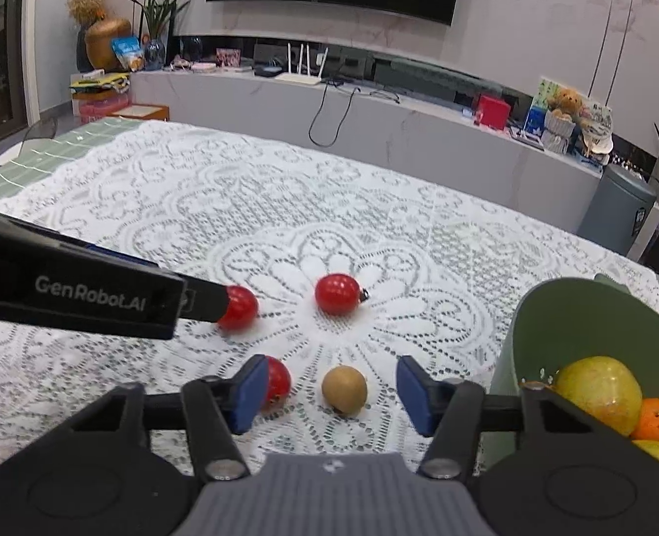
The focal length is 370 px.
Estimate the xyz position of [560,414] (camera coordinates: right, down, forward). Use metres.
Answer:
(0.054, 0.034, 0.069)

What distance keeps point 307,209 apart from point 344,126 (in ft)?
4.033

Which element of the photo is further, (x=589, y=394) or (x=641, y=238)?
(x=641, y=238)

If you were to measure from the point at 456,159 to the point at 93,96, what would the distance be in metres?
1.918

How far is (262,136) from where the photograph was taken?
1629mm

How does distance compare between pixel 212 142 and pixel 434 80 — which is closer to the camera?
pixel 212 142

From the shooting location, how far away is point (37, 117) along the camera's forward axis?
178.3 cm

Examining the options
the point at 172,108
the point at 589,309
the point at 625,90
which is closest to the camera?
the point at 589,309

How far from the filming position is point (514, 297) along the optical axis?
315 mm

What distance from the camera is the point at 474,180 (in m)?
1.427

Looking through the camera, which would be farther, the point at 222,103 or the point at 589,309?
the point at 222,103

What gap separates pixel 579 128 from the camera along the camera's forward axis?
128.5 centimetres

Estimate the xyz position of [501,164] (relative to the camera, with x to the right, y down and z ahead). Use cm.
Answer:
(69.8, -42.3, 135.0)

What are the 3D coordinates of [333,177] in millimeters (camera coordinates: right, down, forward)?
(5, -114, 460)

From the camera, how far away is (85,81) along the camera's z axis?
154.1 cm

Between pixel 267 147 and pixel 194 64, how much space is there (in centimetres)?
158.0

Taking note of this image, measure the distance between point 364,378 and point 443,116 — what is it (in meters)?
1.409

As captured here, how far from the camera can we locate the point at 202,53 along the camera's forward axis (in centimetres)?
180.8

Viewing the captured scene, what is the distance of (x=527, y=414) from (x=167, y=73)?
6.715ft

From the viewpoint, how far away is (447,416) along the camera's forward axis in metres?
0.075

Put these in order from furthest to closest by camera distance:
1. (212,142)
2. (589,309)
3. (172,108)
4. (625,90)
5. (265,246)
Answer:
(172,108)
(625,90)
(212,142)
(265,246)
(589,309)

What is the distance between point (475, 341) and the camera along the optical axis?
0.264 metres

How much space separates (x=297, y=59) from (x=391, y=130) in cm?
61.1
